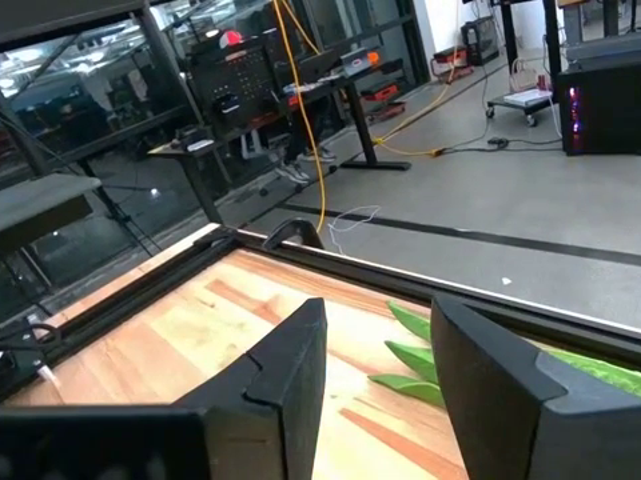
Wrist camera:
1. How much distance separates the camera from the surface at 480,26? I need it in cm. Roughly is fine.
~508 cm
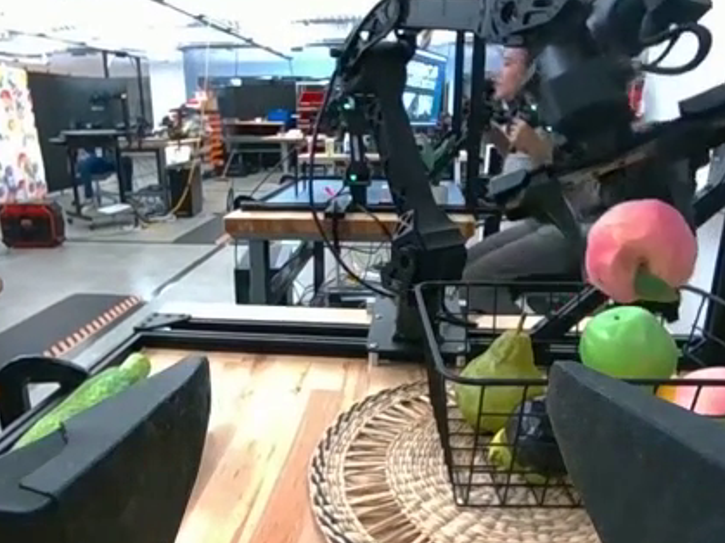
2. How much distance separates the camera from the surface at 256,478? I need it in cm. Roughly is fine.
~47 cm
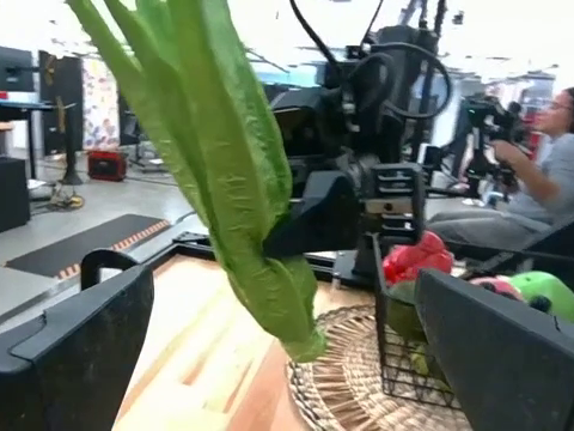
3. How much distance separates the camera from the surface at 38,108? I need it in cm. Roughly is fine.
~361 cm
